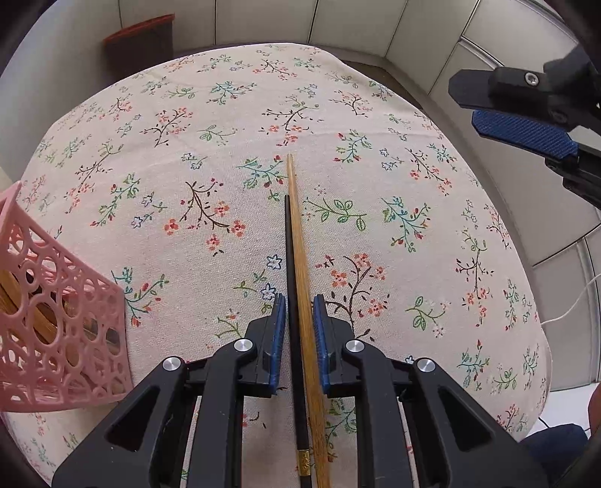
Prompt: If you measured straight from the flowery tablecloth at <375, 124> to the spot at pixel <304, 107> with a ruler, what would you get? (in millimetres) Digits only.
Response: 77

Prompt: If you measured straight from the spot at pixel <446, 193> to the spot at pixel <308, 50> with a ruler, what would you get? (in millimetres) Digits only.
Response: 282

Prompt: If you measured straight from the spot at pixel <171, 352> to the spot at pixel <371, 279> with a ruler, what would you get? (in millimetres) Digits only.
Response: 127

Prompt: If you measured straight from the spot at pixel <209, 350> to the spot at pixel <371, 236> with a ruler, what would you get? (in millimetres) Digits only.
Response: 123

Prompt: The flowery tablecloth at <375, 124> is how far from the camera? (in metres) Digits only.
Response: 0.212

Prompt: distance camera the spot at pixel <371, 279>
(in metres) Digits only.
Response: 0.140

